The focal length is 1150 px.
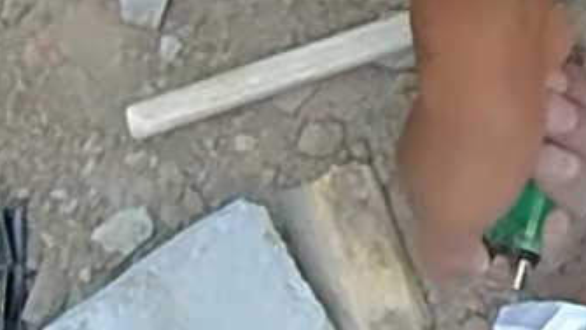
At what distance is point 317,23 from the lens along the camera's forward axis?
0.529 meters

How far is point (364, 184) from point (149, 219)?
0.323ft

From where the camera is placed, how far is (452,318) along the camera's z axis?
516 millimetres

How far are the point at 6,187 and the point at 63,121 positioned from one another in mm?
40

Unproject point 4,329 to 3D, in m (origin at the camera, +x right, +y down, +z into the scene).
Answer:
(-0.127, 0.072, 0.506)

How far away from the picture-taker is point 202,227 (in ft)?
1.545

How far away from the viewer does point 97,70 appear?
53.1 centimetres

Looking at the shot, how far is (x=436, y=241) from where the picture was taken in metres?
0.448

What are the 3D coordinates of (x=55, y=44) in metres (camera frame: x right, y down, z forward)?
(-0.112, -0.057, 0.534)

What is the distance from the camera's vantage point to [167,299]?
450mm

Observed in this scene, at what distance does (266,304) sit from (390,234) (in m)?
0.068

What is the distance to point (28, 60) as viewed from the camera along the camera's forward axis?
1.750 ft

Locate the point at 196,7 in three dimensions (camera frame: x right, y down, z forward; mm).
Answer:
(-45, -74, 533)

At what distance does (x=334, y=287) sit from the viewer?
1.683 ft

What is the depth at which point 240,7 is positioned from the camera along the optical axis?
1.752ft

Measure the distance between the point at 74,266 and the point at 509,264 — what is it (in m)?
0.191
